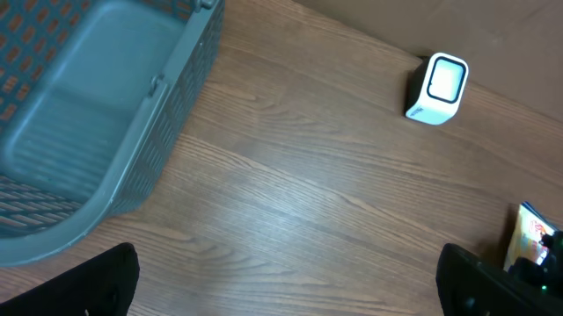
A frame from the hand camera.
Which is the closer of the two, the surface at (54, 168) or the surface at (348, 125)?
surface at (54, 168)
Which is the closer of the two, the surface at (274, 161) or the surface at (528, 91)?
surface at (274, 161)
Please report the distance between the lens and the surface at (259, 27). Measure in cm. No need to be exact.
60
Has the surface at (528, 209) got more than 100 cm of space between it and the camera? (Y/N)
N
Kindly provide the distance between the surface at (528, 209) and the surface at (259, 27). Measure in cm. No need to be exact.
68
